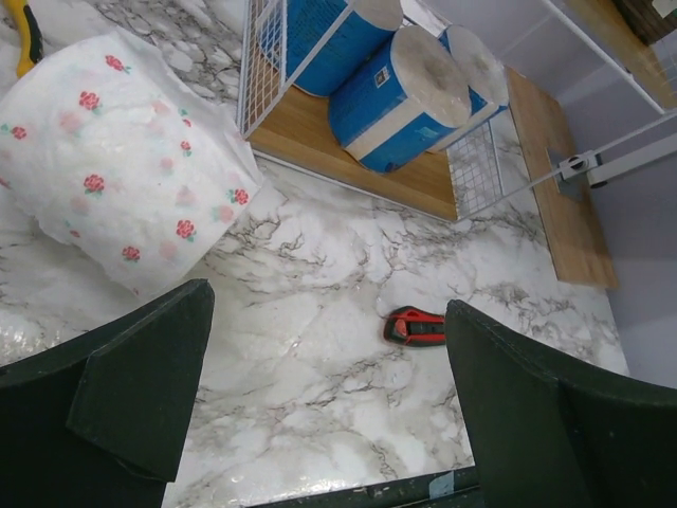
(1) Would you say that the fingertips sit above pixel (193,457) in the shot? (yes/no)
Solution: Yes
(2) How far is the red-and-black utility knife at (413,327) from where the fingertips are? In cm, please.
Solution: Approx. 28.0 cm
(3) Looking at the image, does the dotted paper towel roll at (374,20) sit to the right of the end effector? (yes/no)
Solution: Yes
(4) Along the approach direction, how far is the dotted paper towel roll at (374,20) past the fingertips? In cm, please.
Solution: Approx. 31.3 cm
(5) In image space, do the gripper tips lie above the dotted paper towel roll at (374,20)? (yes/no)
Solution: No
